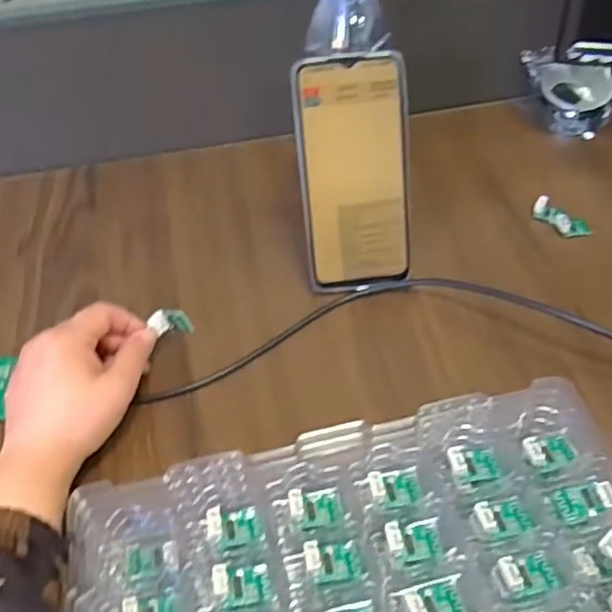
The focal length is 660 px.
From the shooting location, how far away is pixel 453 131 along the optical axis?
59.4 centimetres

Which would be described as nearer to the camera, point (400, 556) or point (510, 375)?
point (400, 556)

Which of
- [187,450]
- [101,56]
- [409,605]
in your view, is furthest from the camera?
[101,56]

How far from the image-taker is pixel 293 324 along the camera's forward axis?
481 mm

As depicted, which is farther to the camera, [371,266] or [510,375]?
[371,266]

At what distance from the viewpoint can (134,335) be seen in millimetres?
433

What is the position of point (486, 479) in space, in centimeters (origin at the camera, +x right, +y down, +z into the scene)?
(9.7, 9.3, 35.5)

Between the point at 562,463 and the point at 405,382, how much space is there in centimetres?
11.6

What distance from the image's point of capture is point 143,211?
0.56 meters

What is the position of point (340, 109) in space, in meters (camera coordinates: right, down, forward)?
(0.023, -0.132, 0.444)

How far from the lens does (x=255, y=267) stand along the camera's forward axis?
0.52m

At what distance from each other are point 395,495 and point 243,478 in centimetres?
8.1

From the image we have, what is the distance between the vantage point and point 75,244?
1.770 feet

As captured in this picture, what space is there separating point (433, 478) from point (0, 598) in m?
0.21

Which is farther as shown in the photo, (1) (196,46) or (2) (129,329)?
(1) (196,46)

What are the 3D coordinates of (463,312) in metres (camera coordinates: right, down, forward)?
(0.114, 0.004, 0.478)

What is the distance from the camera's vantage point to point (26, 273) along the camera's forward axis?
518mm

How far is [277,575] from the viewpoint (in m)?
0.33

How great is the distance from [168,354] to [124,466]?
0.280ft

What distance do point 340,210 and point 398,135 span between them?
6.5cm

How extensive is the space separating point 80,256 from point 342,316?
215 millimetres

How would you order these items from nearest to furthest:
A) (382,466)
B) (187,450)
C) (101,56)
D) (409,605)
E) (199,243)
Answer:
(409,605) < (382,466) < (187,450) < (199,243) < (101,56)

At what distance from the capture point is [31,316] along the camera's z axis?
0.49 m
